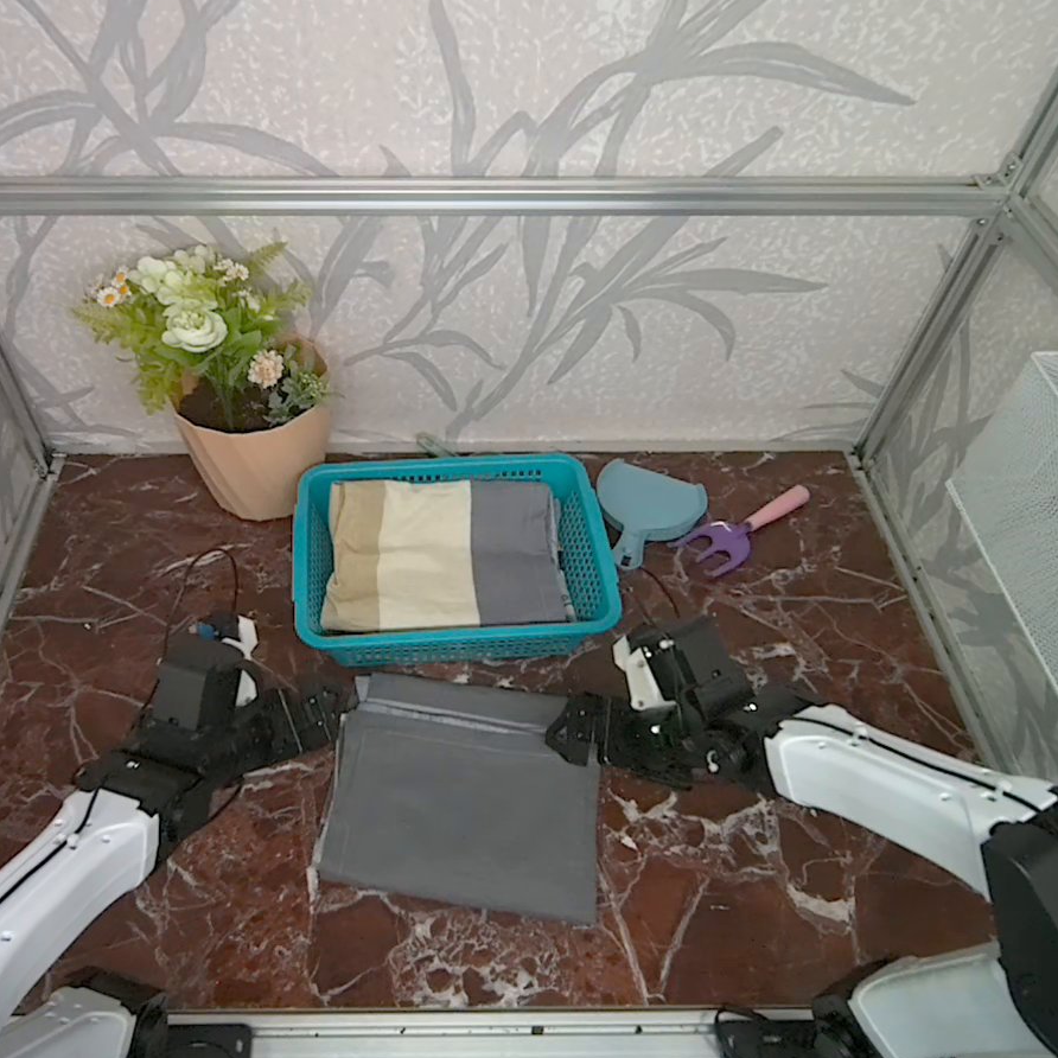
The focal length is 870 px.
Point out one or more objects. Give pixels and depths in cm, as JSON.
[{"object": "pink handled brush", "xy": [795, 497], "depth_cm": 116.6}]
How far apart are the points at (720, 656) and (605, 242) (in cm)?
54.8
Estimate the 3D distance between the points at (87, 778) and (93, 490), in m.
0.66
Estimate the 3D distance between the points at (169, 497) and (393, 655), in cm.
41.7
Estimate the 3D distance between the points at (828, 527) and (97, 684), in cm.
93.7
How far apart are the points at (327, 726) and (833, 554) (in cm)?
71.9
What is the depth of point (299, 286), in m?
1.08
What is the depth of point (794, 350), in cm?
116.5
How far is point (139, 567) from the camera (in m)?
1.11
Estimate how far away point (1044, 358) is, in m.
0.79
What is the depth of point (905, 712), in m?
0.98
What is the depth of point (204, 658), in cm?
68.3
